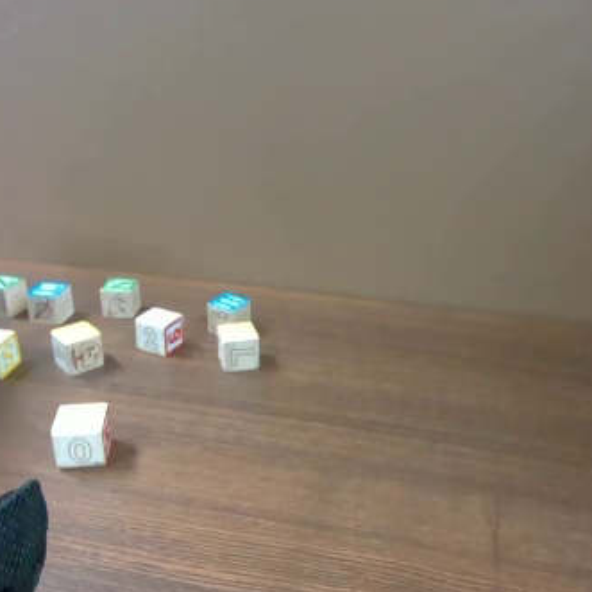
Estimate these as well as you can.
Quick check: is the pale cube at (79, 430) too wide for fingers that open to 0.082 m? No
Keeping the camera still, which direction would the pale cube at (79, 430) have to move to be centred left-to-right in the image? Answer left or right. Right
